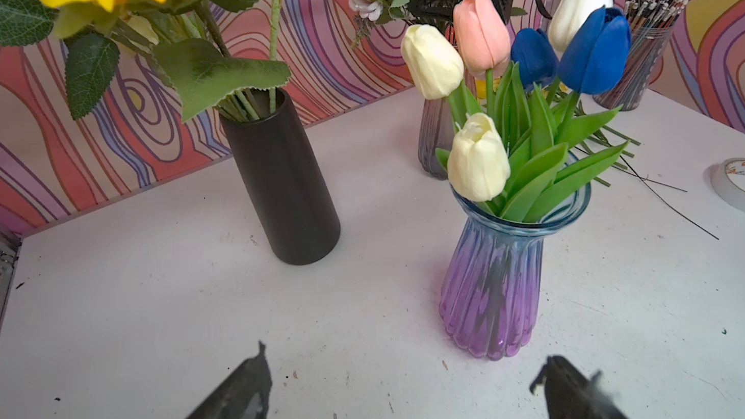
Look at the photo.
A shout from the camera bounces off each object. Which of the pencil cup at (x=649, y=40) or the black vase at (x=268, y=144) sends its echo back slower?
the pencil cup
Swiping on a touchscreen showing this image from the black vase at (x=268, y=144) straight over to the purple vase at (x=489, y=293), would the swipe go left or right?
right
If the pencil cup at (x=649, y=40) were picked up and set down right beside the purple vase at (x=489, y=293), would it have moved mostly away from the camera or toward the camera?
toward the camera
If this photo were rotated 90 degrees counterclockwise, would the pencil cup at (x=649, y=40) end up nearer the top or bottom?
top
